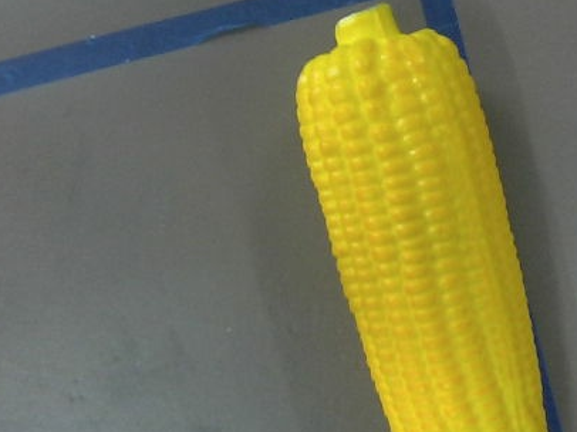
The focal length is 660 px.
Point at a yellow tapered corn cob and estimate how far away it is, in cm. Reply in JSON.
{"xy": [392, 125], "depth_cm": 16.6}
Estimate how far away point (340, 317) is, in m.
0.214
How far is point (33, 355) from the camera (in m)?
0.209
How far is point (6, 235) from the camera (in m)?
0.205
